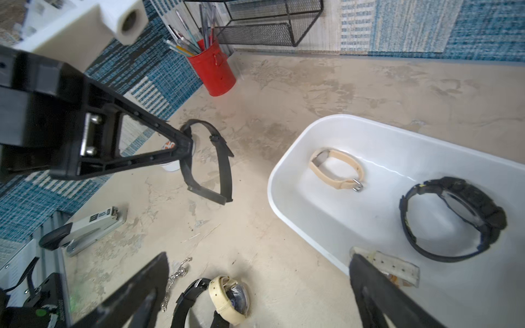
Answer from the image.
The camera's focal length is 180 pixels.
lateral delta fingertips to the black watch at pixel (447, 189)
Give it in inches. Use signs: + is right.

7.7

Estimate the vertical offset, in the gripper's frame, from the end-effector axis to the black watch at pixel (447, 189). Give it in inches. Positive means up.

-0.9

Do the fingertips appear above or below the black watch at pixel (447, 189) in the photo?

below

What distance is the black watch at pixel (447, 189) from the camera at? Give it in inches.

7.6

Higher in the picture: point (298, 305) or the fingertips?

the fingertips

